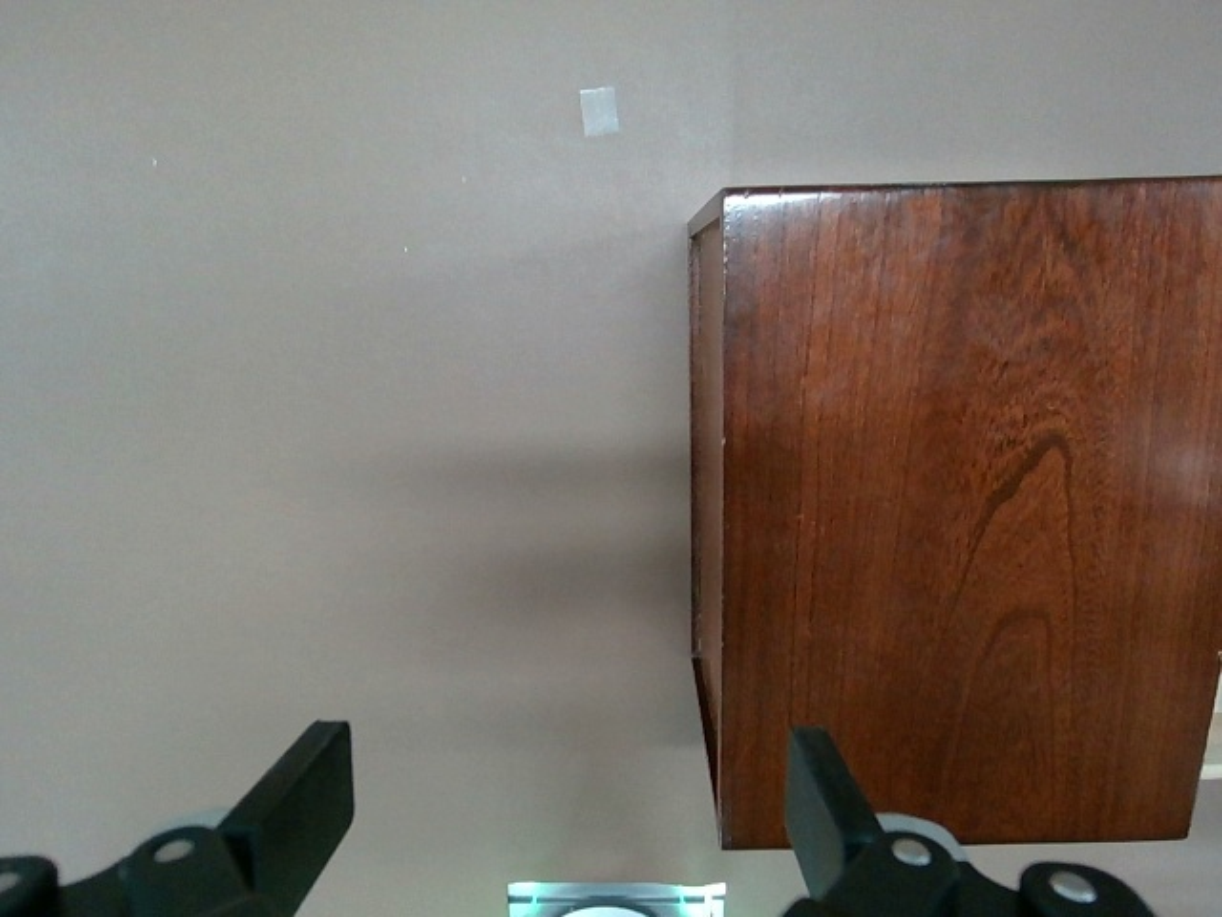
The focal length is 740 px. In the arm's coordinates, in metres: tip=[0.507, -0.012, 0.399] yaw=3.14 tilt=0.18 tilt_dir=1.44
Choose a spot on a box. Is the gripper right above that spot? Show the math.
Box: at (955, 497)
Where the gripper would land: (614, 408)
Gap right in the picture ≈ 0.164 m
Gap up in the picture ≈ -0.006 m
Picture right, in the arm's axes = (cos(yaw), sin(yaw)) = (cos(3.14), sin(3.14)) = (-1.000, 0.002)
Picture up, in the arm's axes = (-sin(yaw), cos(yaw)) = (-0.002, -1.000)
Move = gap right × picture right + gap up × picture up = 0.164 × (-1.000, 0.002) + (-0.006) × (-0.002, -1.000) = (-0.164, 0.006) m
Goal = tip + move = (0.507, -0.012) + (-0.164, 0.006) = (0.343, -0.006) m
Length of the move = √((-0.164)² + 0.006²) = 0.164 m
Lined up (within 0.02 m)? 0.164 ≥ 0.02, so no
